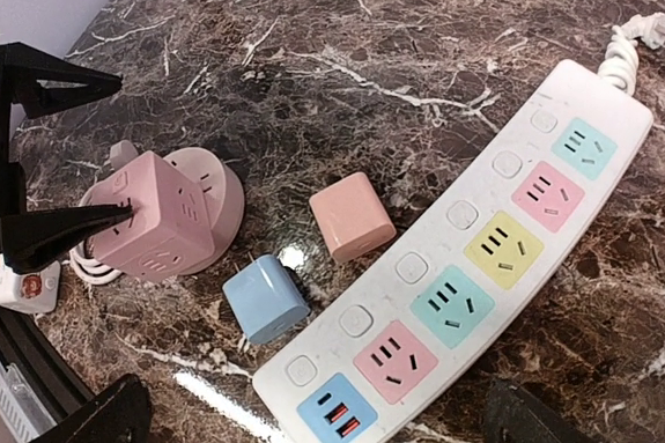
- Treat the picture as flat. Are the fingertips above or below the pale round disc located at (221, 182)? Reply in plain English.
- The fingertips appear below the pale round disc located at (221, 182) in the picture.
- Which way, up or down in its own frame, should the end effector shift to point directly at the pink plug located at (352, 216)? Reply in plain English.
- In the end effector's frame, the vertical direction toward the pink plug located at (352, 216) is down.
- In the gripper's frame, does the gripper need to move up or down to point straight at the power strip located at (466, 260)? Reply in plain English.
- In gripper coordinates, the vertical direction toward the power strip located at (466, 260) is down.
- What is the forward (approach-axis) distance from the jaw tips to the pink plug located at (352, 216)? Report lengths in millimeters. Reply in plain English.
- The along-axis distance from the fingertips to the pink plug located at (352, 216) works out to 152mm.
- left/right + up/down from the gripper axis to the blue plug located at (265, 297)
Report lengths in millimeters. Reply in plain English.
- To center the blue plug located at (265, 297) on the tool axis, the gripper moves 32mm to the left and 67mm down.
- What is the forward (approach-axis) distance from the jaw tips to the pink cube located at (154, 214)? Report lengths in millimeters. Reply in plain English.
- The along-axis distance from the fingertips to the pink cube located at (154, 214) works out to 130mm.
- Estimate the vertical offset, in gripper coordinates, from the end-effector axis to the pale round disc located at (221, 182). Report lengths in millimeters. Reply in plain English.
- For the arm to point straight at the pale round disc located at (221, 182), its up/down shift in the gripper frame is 21mm down.
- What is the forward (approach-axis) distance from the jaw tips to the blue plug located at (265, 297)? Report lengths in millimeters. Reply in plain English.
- The along-axis distance from the fingertips to the blue plug located at (265, 297) works out to 128mm.
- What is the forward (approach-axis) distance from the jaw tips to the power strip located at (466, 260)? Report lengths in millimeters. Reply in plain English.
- The along-axis distance from the fingertips to the power strip located at (466, 260) works out to 107mm.
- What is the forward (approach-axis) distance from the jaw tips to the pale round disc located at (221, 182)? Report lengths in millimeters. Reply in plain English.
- The along-axis distance from the fingertips to the pale round disc located at (221, 182) works out to 201mm.
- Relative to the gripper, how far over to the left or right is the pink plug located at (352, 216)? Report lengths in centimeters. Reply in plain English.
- The sideways correction needed to align the end effector with the pink plug located at (352, 216) is 2.1cm to the right.
